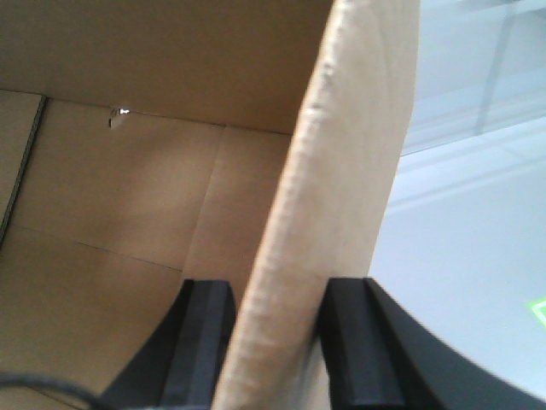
**How far does pixel x=288, y=278 lie from the point of view of this shot in millimeters?**
Approximately 80 mm.

**How far does pixel x=252, y=90 lie from the point of view of this shot in millimeters?**
Approximately 296 mm.

**How far does pixel x=404, y=322 lie from the point of view of this shot in millimeters?**
Approximately 87 mm.

**How far does pixel x=90, y=42 lie from the point of view of this shot in millimeters?**
Approximately 288 mm.

**How far does pixel x=47, y=243 lie from the point of view of this shot in millimeters?**
Approximately 384 mm.

**How far does pixel x=162, y=302 lie from the point of view of this shot in millimeters?**
Approximately 345 mm.

